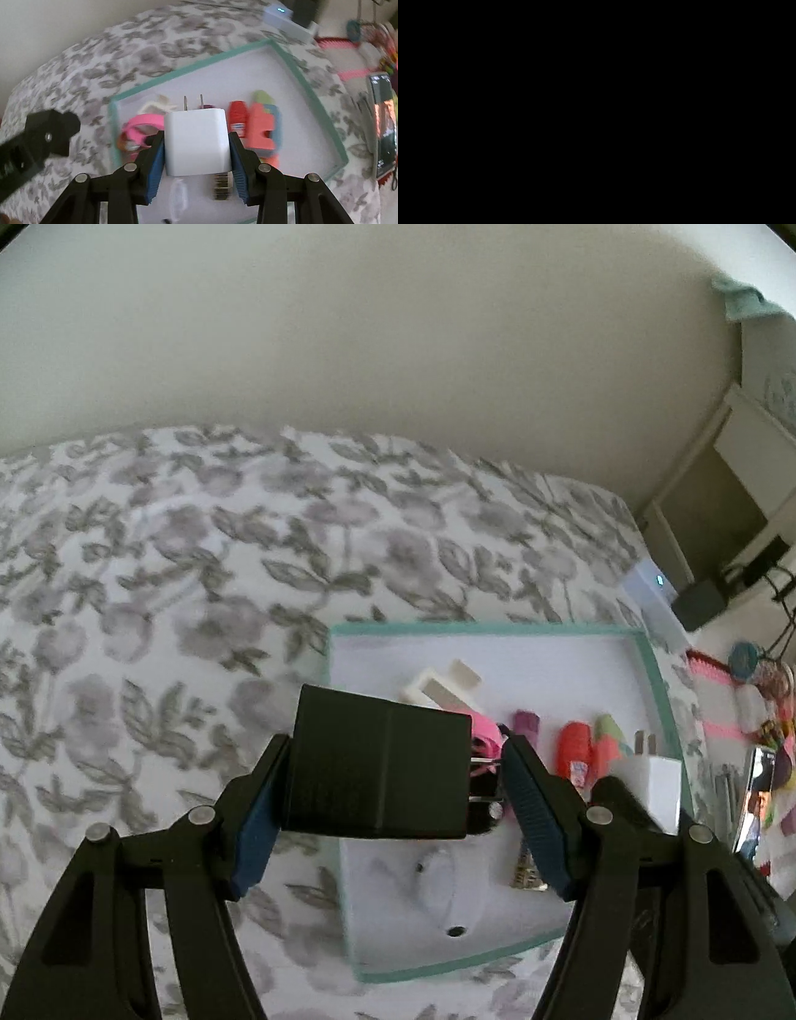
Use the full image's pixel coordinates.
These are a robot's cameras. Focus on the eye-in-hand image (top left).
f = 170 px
Estimate the white charger cube at (196, 142)'s real width, not how big it looks in the image.
1.6 in
What's the 3D distance the white charger cube at (196, 142) to the red tube at (238, 116)?
4.9 in
